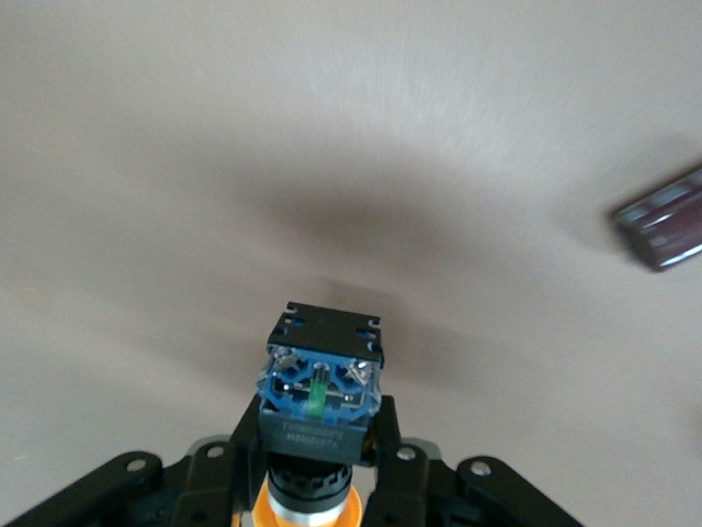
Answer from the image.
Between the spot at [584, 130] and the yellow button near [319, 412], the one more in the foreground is the yellow button near [319, 412].
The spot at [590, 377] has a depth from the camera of 0.205 meters.
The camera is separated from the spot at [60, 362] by 0.234 meters.
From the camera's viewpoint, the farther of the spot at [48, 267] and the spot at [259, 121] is the spot at [48, 267].
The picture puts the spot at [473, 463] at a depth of 0.110 meters.
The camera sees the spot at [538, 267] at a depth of 0.194 meters.
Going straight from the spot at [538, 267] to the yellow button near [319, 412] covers 0.124 meters.
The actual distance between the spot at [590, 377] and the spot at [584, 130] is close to 0.116 meters.
